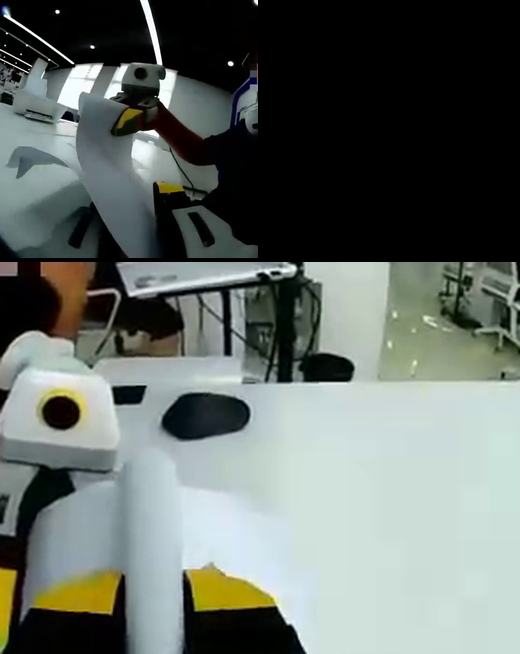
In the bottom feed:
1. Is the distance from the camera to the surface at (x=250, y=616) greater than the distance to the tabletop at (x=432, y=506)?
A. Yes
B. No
B. No
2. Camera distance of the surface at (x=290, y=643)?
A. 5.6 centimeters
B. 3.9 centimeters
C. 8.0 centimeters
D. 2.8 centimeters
C. 8.0 centimeters
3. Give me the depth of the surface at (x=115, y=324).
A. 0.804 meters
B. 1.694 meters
B. 1.694 meters
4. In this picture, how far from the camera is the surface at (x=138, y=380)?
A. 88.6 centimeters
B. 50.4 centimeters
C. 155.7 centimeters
B. 50.4 centimeters
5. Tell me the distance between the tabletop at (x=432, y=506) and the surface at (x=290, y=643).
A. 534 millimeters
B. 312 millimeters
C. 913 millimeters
B. 312 millimeters
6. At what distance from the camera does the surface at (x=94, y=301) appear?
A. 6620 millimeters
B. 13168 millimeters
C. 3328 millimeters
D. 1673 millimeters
D. 1673 millimeters
